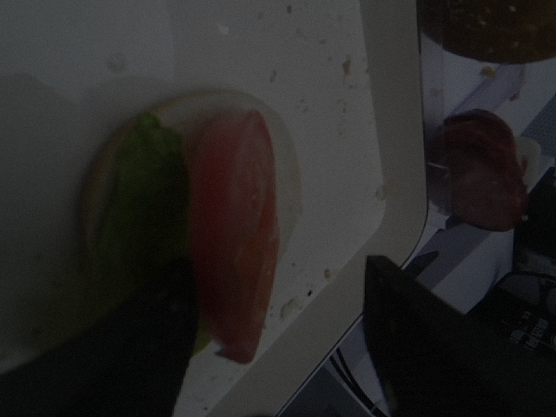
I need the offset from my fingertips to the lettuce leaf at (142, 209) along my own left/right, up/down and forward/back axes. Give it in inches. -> 1.7 in left, 0.7 in up and 0.6 in forward
